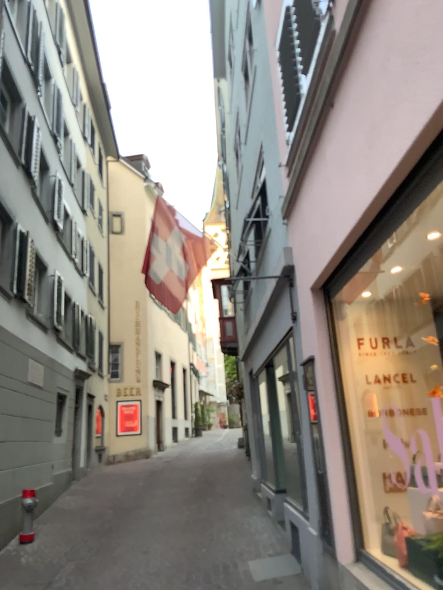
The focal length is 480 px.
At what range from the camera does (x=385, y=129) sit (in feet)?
7.79

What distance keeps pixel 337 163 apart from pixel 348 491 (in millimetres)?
2454

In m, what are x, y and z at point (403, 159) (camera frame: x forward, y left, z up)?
(2.20, -0.82, 0.61)

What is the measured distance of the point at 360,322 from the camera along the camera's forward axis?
417 centimetres

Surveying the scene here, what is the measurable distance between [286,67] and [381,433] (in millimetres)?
3137

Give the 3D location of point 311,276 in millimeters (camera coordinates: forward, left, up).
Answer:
(3881, -714, 135)

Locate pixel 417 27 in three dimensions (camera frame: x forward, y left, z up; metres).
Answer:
(1.98, -0.80, 1.09)

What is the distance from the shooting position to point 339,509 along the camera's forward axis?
3.69 metres

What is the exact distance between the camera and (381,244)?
297 centimetres

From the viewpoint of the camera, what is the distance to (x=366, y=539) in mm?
3699

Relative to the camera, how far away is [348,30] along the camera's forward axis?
9.09ft

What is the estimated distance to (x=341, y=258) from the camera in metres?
3.44

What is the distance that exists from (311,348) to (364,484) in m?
1.15

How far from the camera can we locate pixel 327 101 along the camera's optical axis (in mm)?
3320

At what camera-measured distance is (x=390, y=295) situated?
4.04m
